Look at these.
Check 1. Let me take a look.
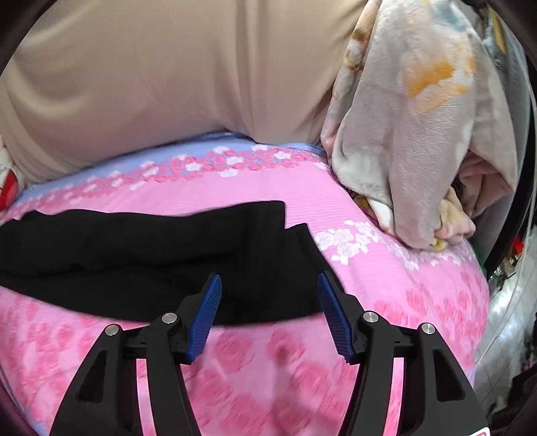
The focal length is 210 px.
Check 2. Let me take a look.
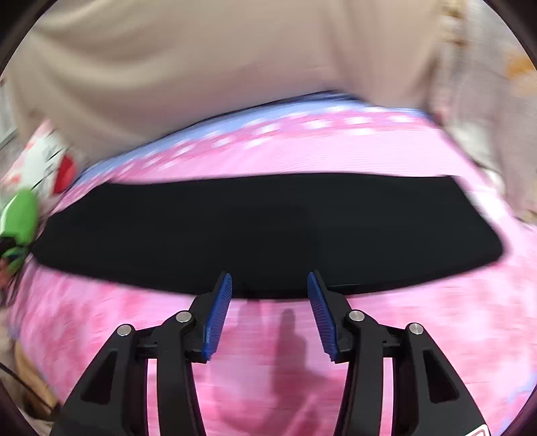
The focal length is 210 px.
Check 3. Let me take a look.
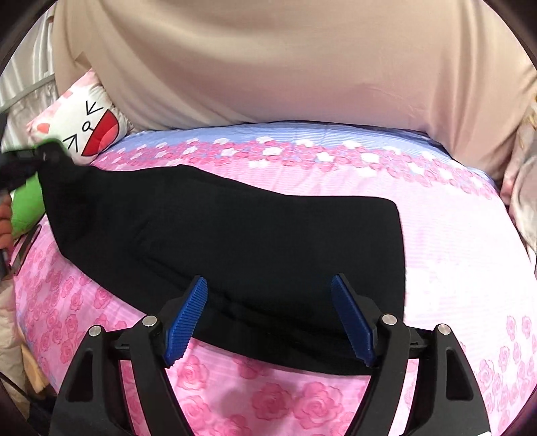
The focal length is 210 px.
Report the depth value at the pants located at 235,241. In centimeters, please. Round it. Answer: Approximately 20 centimetres
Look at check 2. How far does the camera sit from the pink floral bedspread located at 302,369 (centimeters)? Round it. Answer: Approximately 11 centimetres
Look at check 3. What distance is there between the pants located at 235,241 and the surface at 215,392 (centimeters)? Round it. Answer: Approximately 14 centimetres
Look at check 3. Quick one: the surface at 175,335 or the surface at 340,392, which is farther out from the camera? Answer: The surface at 340,392
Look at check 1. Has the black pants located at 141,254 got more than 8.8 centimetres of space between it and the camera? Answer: Yes
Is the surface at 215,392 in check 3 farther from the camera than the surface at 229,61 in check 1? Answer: No
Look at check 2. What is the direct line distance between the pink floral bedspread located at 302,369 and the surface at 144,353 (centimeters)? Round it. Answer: Approximately 10 centimetres
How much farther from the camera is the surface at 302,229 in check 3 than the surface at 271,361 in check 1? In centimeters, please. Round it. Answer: 5 centimetres
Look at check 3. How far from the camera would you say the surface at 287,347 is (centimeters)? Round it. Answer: Approximately 14 centimetres
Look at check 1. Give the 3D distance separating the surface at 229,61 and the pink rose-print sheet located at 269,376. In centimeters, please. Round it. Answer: Approximately 51 centimetres
